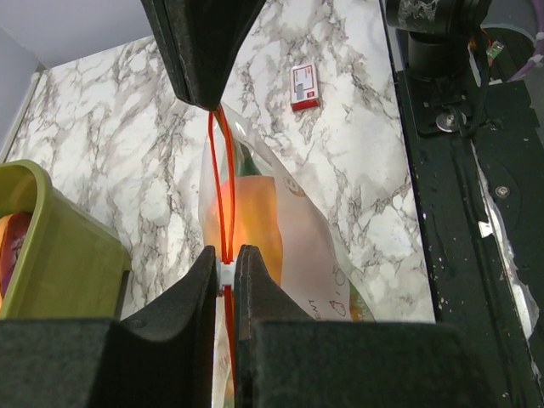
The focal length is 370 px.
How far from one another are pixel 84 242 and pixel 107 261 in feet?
0.145

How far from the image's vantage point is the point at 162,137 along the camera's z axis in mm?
567

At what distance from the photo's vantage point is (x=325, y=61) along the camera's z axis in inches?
20.99

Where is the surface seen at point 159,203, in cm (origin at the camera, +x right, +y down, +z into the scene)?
(-15.8, -0.1, 50.5)

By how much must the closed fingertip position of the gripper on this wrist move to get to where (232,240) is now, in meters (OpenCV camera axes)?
(0.000, -0.005, 0.005)

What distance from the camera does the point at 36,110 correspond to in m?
0.724

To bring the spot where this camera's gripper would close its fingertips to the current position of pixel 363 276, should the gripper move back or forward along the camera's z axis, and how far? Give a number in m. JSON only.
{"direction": "forward", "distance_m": 0.231}

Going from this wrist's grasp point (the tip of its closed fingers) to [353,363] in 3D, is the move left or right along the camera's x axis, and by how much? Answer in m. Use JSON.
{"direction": "right", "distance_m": 0.024}

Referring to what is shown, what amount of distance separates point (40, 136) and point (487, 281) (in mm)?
748

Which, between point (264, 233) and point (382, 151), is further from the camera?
point (382, 151)

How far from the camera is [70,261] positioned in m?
0.358

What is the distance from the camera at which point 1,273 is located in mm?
402

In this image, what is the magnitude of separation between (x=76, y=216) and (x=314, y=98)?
0.323m

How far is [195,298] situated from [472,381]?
0.068 metres

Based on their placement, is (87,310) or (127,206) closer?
(87,310)

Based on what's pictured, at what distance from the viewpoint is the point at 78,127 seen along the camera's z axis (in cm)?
64.9

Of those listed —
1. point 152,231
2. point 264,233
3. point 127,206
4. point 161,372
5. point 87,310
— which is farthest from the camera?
point 127,206

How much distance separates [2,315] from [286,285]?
9.98 inches

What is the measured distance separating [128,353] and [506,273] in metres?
0.383

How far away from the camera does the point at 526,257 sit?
1.120 feet

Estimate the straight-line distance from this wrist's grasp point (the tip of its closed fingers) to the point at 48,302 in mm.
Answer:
267

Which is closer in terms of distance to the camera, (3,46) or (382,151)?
(382,151)

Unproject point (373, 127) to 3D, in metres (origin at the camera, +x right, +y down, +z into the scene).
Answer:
(0.123, -0.094, 0.458)

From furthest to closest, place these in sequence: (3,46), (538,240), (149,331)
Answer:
(3,46)
(538,240)
(149,331)

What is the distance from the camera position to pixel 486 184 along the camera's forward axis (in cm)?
38.1

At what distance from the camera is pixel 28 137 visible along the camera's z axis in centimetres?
68.7

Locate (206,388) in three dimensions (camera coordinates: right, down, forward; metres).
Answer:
(-0.012, 0.035, 0.068)
